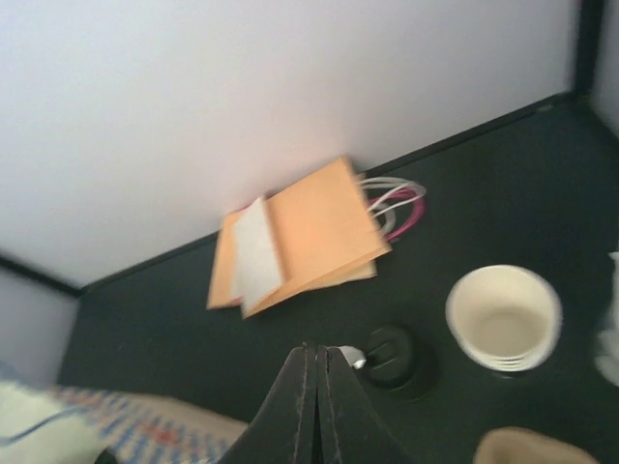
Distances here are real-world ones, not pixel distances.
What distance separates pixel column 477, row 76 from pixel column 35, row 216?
About 86.7 cm.
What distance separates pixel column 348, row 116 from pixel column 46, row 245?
About 72.8 cm.
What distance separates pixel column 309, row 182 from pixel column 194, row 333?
About 35.7 cm.
